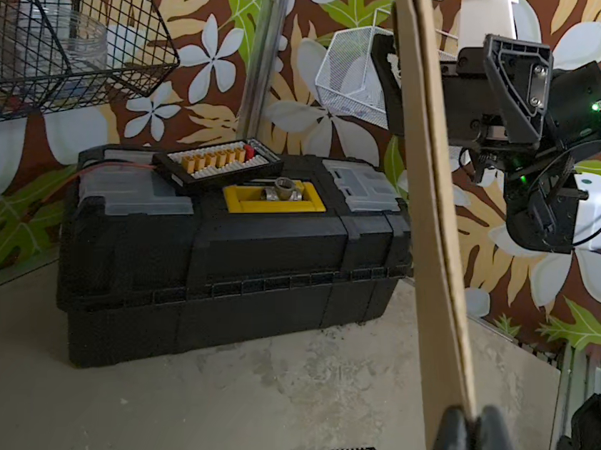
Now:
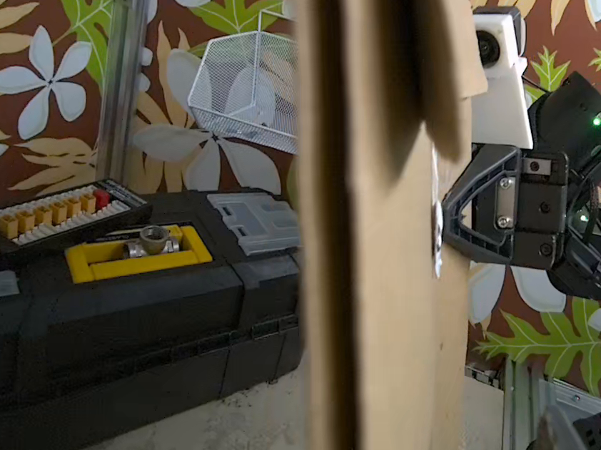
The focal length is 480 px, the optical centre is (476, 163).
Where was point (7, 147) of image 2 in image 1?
[180, 108]
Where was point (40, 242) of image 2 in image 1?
[208, 178]
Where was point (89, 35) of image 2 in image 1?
[243, 23]
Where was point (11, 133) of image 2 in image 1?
[183, 97]
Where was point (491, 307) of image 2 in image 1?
[555, 293]
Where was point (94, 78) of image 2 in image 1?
[243, 58]
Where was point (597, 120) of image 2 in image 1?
moved
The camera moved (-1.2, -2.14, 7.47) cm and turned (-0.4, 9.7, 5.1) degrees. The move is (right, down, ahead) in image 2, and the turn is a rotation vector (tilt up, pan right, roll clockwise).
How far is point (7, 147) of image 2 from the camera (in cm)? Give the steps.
In image 1: (180, 108)
Lens distortion: small
With the camera's turn undone = (180, 108) rotated by (0.4, -9.7, -5.1) degrees = (49, 131)
Shift in x = 49 - 7 = 42 px
Pixels from centre = 49 - 476 = -427 px
Depth = (focal length × move right - pixels from centre × move ahead) / shift = (480 × (-1.2) - (-427) × 7.47) / 42 = (-576 - (-3189.69)) / 42 = 2613.69 / 42 = 62.2 cm
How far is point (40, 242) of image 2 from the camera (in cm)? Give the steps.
In image 1: (208, 178)
Lens distortion: small
With the camera's turn undone = (208, 178) rotated by (0.4, -9.7, -5.1) degrees = (92, 207)
Shift in x = 92 - 40 = 52 px
Pixels from centre = 92 - 476 = -384 px
Depth = (focal length × move right - pixels from centre × move ahead) / shift = (480 × (-1.2) - (-384) × 7.47) / 52 = (-576 - (-2868.48)) / 52 = 2292.48 / 52 = 44.1 cm
